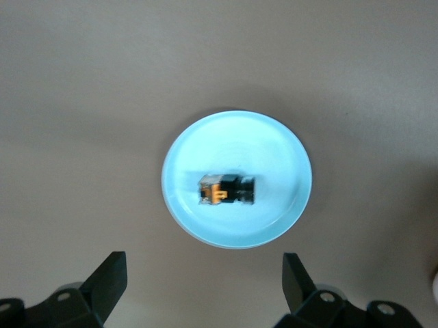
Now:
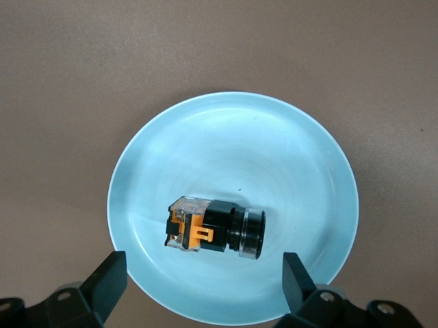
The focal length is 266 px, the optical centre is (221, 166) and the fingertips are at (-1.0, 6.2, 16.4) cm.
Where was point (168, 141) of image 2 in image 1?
[192, 143]
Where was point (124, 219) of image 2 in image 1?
[173, 193]
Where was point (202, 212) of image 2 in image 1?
[219, 182]
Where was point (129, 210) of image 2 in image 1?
[175, 188]
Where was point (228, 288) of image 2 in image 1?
[239, 225]
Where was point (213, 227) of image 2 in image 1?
[226, 190]
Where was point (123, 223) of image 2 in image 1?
[173, 196]
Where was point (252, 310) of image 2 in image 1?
[255, 237]
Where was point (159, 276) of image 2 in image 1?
[199, 222]
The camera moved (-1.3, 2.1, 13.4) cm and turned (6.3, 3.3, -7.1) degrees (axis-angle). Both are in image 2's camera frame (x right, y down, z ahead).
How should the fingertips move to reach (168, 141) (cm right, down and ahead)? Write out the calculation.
Match in image 1: (192, 143)
Lens distortion: small
Corrected for the turn = (192, 143) rotated by (-6.3, -3.3, 7.1) degrees = (178, 168)
Parallax in y = 168 - 141 = 27 px
Pixels from centre = 168 - 166 = 2 px
Depth = (focal length * move down - pixels from centre * move ahead) / parallax = (266 * 2.1 - 2 * 13.4) / 27 = (558.6 - 26.8) / 27 = 531.8 / 27 = 19.7 cm
Right of the camera = (x - centre x) * depth / focal length = (168 - 221) * 19.7 / 266 = -3.9 cm
Down from the camera = (y - centre y) * depth / focal length = (141 - 166) * 19.7 / 266 = -1.9 cm
Offset = (right, down, depth) - fingertips = (-3.9, -1.9, 19.7) - (-1.0, 6.2, 16.4) = (-2.9, -8.1, 3.3) cm
Between the fingers? no
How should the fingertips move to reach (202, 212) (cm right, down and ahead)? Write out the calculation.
Match in image 1: (219, 182)
Lens distortion: small
Corrected for the turn = (219, 182) rotated by (-6.3, -3.3, 7.1) degrees = (200, 210)
Parallax in x = 200 - 202 = -2 px, too small to triangulate
Estimated depth: about 18.2 cm
Right of the camera = (x - centre x) * depth / focal length = (202 - 221) * 18.2 / 266 = -1.3 cm
Down from the camera = (y - centre y) * depth / focal length = (212 - 166) * 18.2 / 266 = 3.1 cm
Offset = (right, down, depth) - fingertips = (-1.3, 3.1, 18.2) - (-1.0, 6.2, 16.4) = (-0.3, -3.1, 1.8) cm
Between the fingers? no
